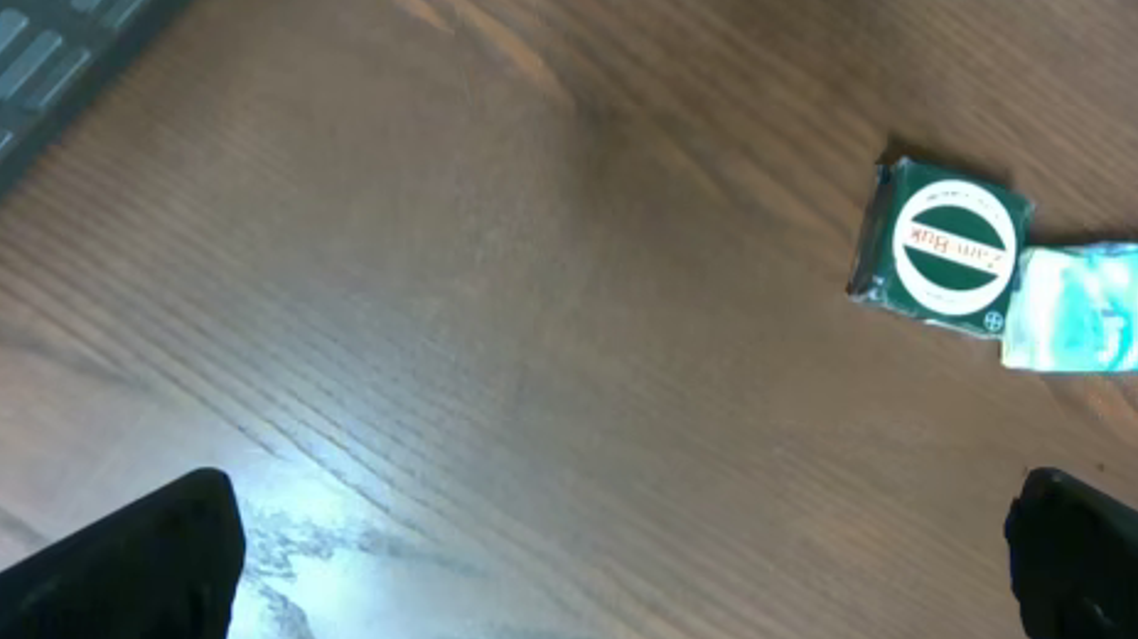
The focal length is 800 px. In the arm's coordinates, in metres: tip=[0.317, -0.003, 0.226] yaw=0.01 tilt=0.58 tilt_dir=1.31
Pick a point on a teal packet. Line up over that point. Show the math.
Teal packet: at (1094, 320)
Where the gripper would land: (514, 375)
Error right in the image ≈ 0.239 m
Error up in the image ≈ 0.024 m
Image right, in the arm's axes = (cos(yaw), sin(yaw)) = (cos(0.01), sin(0.01)) = (1.000, 0.010)
Image up, in the arm's axes = (-sin(yaw), cos(yaw)) = (-0.010, 1.000)
Move = error right × image right + error up × image up = 0.239 × (1.000, 0.010) + 0.024 × (-0.010, 1.000) = (0.239, 0.026) m
Goal = tip + move = (0.317, -0.003) + (0.239, 0.026) = (0.556, 0.023) m
Length of the move = √(0.239² + 0.026²) = 0.240 m
Lined up before the move (within 0.02 m)? 0.240 ≥ 0.02, so no
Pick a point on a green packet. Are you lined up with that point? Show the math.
Green packet: at (942, 237)
Where the gripper would land: (514, 375)
Error right in the image ≈ 0.174 m
Error up in the image ≈ 0.058 m
Image right, in the arm's axes = (cos(yaw), sin(yaw)) = (cos(0.01), sin(0.01)) = (1.000, 0.010)
Image up, in the arm's axes = (-sin(yaw), cos(yaw)) = (-0.010, 1.000)
Move = error right × image right + error up × image up = 0.174 × (1.000, 0.010) + 0.058 × (-0.010, 1.000) = (0.173, 0.060) m
Goal = tip + move = (0.317, -0.003) + (0.173, 0.060) = (0.490, 0.057) m
Length of the move = √(0.173² + 0.060²) = 0.183 m
Lined up (within 0.02 m)? 0.183 ≥ 0.02, so no
